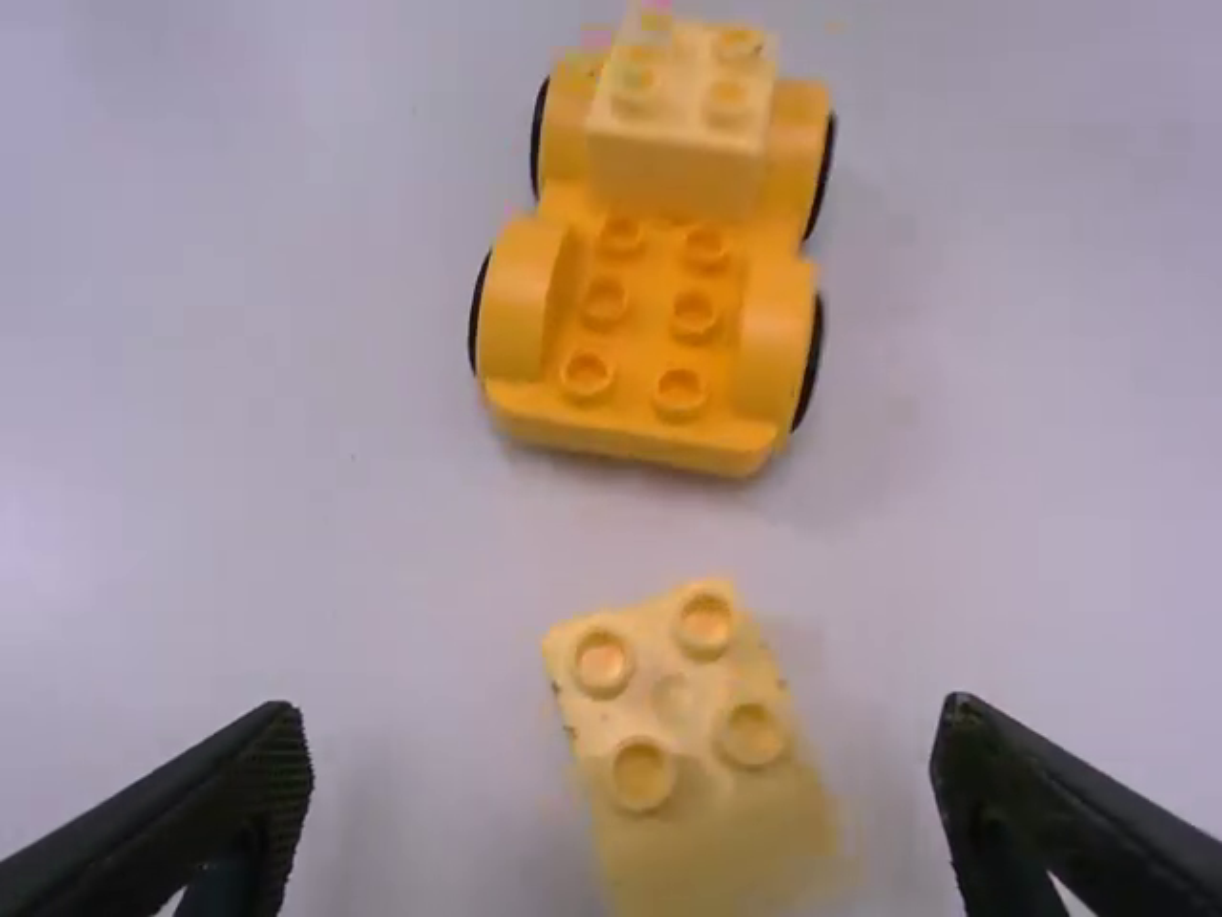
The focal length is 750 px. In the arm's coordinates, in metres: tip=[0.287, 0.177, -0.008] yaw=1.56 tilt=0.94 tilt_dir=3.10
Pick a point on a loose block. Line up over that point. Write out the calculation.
Loose block: at (697, 734)
Where the gripper would land: (617, 747)
Error right in the picture ≈ 0.011 m
Error up in the picture ≈ 0.002 m
Picture right, in the arm's axes = (cos(yaw), sin(yaw)) = (cos(1.56), sin(1.56)) = (0.011, 1.000)
Picture up, in the arm's axes = (-sin(yaw), cos(yaw)) = (-1.000, 0.011)
Move = error right * picture right + error up * picture up = 0.011 * (0.011, 1.000) + 0.002 * (-1.000, 0.011) = (-0.002, 0.011) m
Goal = tip + move = (0.287, 0.177) + (-0.002, 0.011) = (0.285, 0.188) m
Length of the move = sqrt((-0.002)^2 + 0.011^2) = 0.011 m
Lined up before the move (within 0.02 m)? 0.011 < 0.02, so yes
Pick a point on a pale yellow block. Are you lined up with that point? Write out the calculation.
Pale yellow block: at (678, 144)
Where the gripper would land: (617, 747)
Error right in the picture ≈ 0.010 m
Error up in the picture ≈ 0.096 m
Picture right, in the arm's axes = (cos(yaw), sin(yaw)) = (cos(1.56), sin(1.56)) = (0.011, 1.000)
Picture up, in the arm's axes = (-sin(yaw), cos(yaw)) = (-1.000, 0.011)
Move = error right * picture right + error up * picture up = 0.010 * (0.011, 1.000) + 0.096 * (-1.000, 0.011) = (-0.096, 0.011) m
Goal = tip + move = (0.287, 0.177) + (-0.096, 0.011) = (0.191, 0.188) m
Length of the move = sqrt((-0.096)^2 + 0.011^2) = 0.097 m
Lined up (within 0.02 m)? 0.097 >= 0.02, so no
